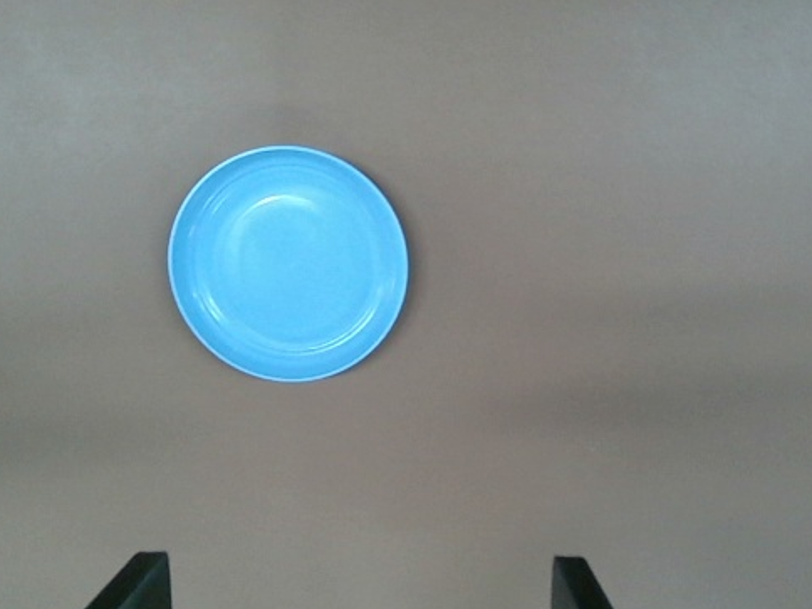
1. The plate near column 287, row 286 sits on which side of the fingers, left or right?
left
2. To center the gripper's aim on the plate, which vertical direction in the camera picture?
up
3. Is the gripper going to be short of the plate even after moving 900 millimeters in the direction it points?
no
